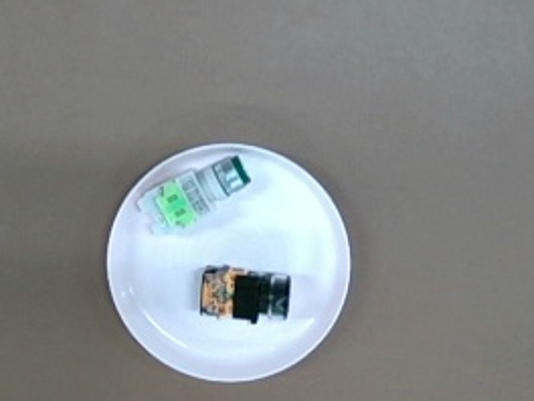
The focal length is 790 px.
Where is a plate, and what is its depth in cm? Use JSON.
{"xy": [280, 225], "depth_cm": 60.3}
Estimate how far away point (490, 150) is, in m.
0.594
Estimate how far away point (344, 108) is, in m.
0.592
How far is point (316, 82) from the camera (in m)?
0.589
